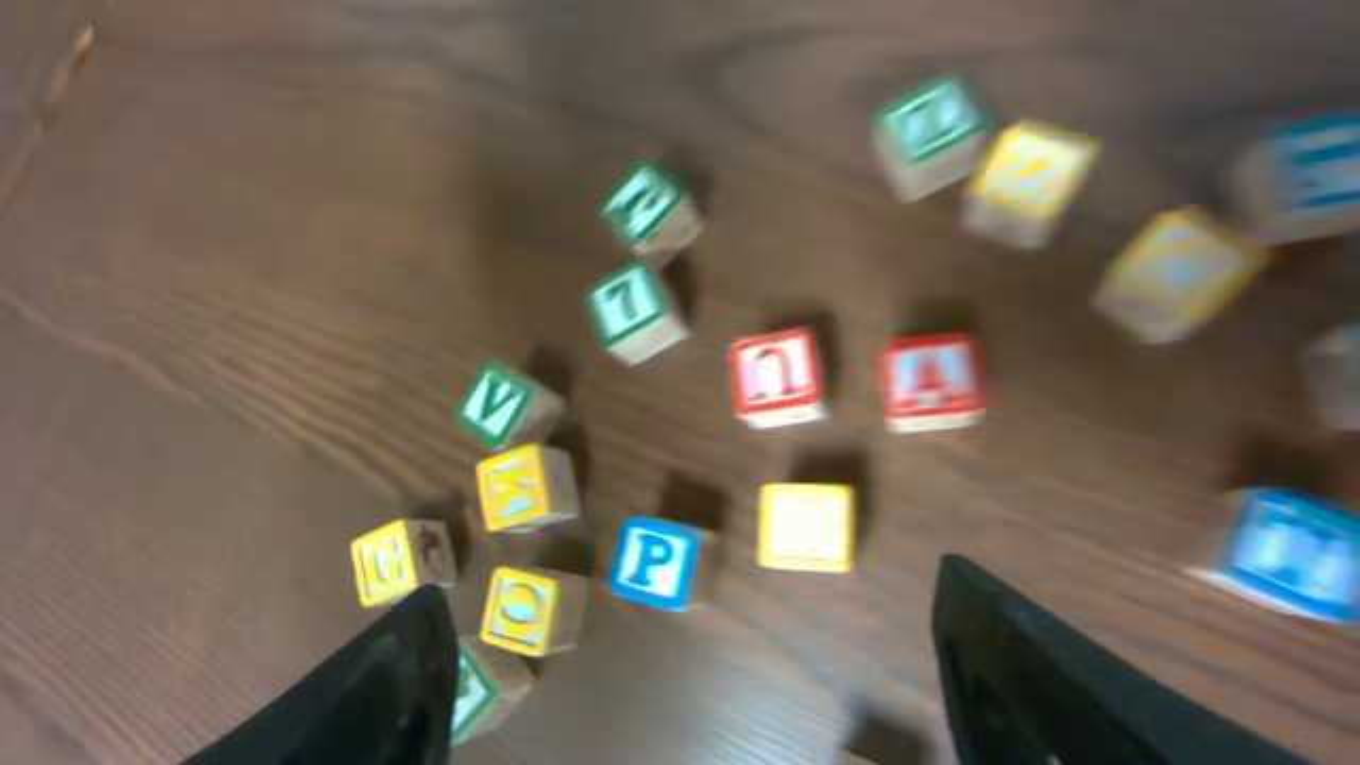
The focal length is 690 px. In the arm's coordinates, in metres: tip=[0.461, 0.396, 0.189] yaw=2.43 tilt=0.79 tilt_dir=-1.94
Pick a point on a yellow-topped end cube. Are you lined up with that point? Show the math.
Yellow-topped end cube: at (1027, 181)
Spot straight below the gripper: (831, 612)
Offset right in the image: about 0.083 m
Offset up in the image: about 0.150 m
Image right, in the arm's axes = (cos(yaw), sin(yaw)) = (cos(2.43), sin(2.43)) = (-0.757, 0.653)
Image up, in the arm's axes = (-sin(yaw), cos(yaw)) = (-0.653, -0.757)
Move = offset right * image right + offset up * image up = 0.083 * (-0.757, 0.653) + 0.150 * (-0.653, -0.757) = (-0.161, -0.059) m
Goal = tip + move = (0.461, 0.396) + (-0.161, -0.059) = (0.300, 0.337) m
Distance to move = sqrt((-0.161)^2 + (-0.059)^2) = 0.171 m
Lined up (within 0.02 m)? 0.171 >= 0.02, so no
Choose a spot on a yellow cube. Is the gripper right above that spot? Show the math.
Yellow cube: at (804, 508)
Spot straight below the gripper: (831, 612)
Offset right in the image: about -0.004 m
Offset up in the image: about 0.036 m
Image right, in the arm's axes = (cos(yaw), sin(yaw)) = (cos(2.43), sin(2.43)) = (-0.757, 0.653)
Image up, in the arm's axes = (-sin(yaw), cos(yaw)) = (-0.653, -0.757)
Move = offset right * image right + offset up * image up = -0.004 * (-0.757, 0.653) + 0.036 * (-0.653, -0.757) = (-0.020, -0.030) m
Goal = tip + move = (0.461, 0.396) + (-0.020, -0.030) = (0.441, 0.366) m
Distance to move = sqrt((-0.020)^2 + (-0.030)^2) = 0.036 m
Lined up (within 0.02 m)? 0.036 >= 0.02, so no
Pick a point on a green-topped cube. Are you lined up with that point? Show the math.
Green-topped cube: at (931, 128)
Spot straight below the gripper: (831, 612)
Offset right in the image: about 0.054 m
Offset up in the image: about 0.178 m
Image right, in the arm's axes = (cos(yaw), sin(yaw)) = (cos(2.43), sin(2.43)) = (-0.757, 0.653)
Image up, in the arm's axes = (-sin(yaw), cos(yaw)) = (-0.653, -0.757)
Move = offset right * image right + offset up * image up = 0.054 * (-0.757, 0.653) + 0.178 * (-0.653, -0.757) = (-0.157, -0.099) m
Goal = tip + move = (0.461, 0.396) + (-0.157, -0.099) = (0.304, 0.297) m
Distance to move = sqrt((-0.157)^2 + (-0.099)^2) = 0.186 m
Lined up (within 0.02 m)? 0.186 >= 0.02, so no
